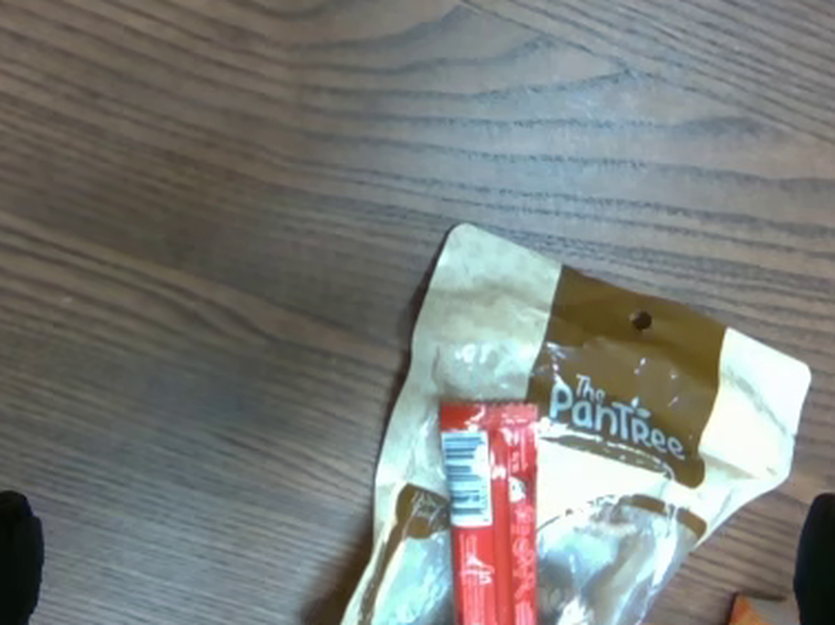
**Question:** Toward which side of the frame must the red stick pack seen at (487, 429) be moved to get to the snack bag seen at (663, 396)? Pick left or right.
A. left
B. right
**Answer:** B. right

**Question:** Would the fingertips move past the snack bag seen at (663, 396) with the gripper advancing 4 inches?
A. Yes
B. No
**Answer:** B. No

